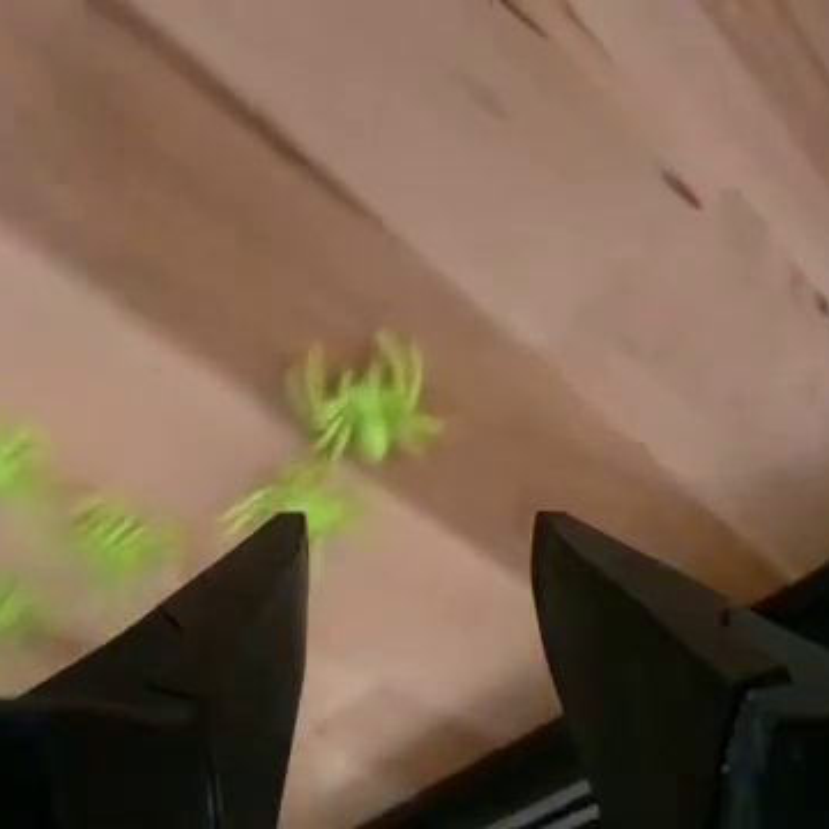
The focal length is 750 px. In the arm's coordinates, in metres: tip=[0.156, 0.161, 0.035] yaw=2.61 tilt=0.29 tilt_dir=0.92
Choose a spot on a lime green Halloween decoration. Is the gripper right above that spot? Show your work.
Lime green Halloween decoration: at (362, 417)
Spot straight below the gripper: (423, 375)
Gap right in the picture ≈ -0.011 m
Gap up in the picture ≈ -0.010 m
Picture right, in the arm's axes = (cos(yaw), sin(yaw)) = (cos(2.61), sin(2.61)) = (-0.862, 0.507)
Picture up, in the arm's axes = (-sin(yaw), cos(yaw)) = (-0.507, -0.862)
Move = gap right · picture right + gap up · picture up = -0.011 · (-0.862, 0.507) + (-0.010) · (-0.507, -0.862) = (0.015, 0.003) m
Target = tip + move = (0.156, 0.161) + (0.015, 0.003) = (0.171, 0.164) m
Distance to move = √(0.015² + 0.003²) = 0.015 m
Lined up (within 0.02 m)? 0.015 < 0.02, so yes
